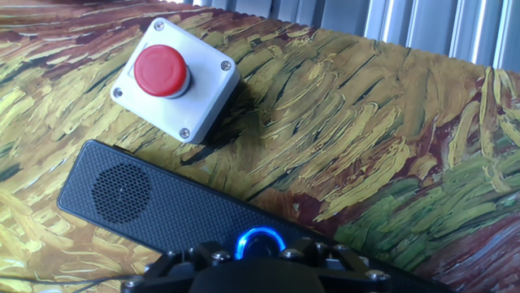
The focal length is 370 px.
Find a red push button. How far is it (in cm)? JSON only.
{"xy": [161, 73], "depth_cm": 23.7}
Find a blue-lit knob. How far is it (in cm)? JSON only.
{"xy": [261, 243], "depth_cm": 26.4}
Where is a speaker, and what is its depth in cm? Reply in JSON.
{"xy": [128, 196], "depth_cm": 28.0}
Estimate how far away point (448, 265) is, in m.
0.313
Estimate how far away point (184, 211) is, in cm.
27.7
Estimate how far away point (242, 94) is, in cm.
33.0
